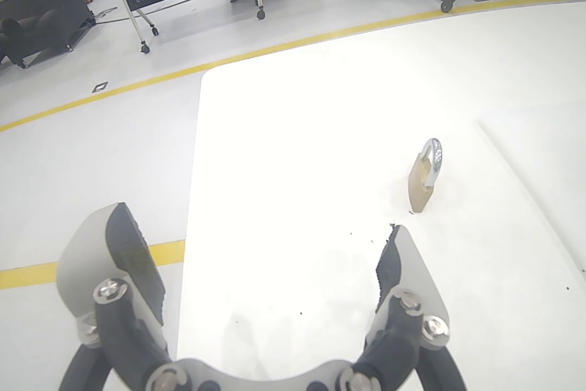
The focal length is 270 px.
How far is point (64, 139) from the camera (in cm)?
174.9
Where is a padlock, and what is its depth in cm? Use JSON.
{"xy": [427, 165], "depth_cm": 22.2}
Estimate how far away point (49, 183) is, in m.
1.516
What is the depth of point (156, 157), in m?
1.424
